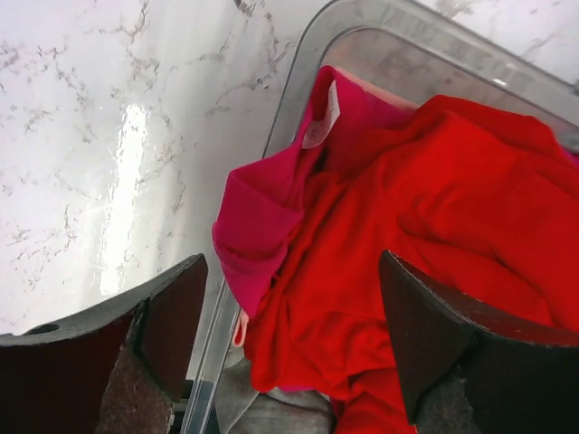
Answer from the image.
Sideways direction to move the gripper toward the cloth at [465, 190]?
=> right
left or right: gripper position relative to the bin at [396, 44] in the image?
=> left
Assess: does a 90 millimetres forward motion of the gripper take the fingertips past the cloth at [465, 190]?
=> yes
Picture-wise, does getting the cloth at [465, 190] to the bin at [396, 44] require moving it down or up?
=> up
